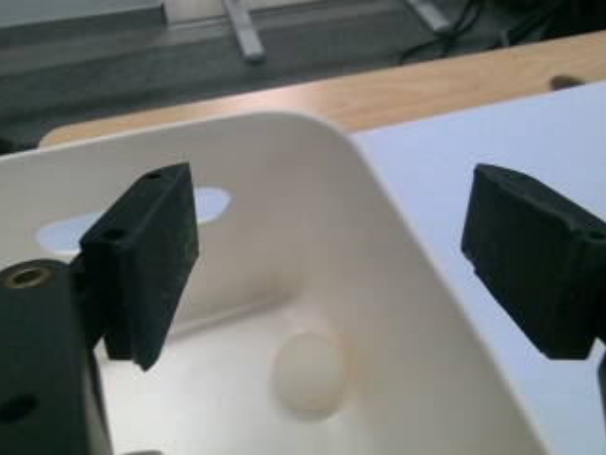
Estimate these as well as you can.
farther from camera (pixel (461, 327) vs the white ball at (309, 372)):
the white ball at (309, 372)
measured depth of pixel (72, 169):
15.4 centimeters
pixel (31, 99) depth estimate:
135.8 centimeters
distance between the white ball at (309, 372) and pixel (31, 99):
152.6 centimeters
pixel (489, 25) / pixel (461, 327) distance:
206.9 centimeters
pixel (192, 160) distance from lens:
16.9 centimeters
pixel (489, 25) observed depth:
180.2 centimeters
